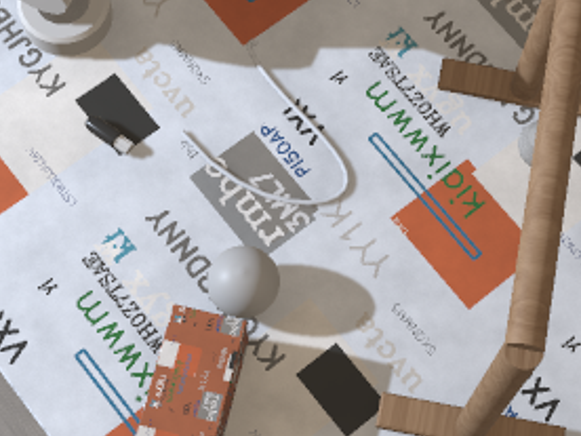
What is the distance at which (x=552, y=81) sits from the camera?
100.6cm

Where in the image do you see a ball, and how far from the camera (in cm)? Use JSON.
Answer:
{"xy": [243, 281], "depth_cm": 120.1}

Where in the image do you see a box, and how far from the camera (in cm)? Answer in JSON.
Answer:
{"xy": [190, 397], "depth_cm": 115.6}

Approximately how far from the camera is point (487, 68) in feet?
4.334

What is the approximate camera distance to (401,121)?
1.316 meters

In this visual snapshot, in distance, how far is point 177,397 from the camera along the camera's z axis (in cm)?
115.6

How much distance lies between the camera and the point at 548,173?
980mm

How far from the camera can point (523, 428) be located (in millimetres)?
1212

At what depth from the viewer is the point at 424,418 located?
1.215m

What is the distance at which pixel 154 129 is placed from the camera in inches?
51.59
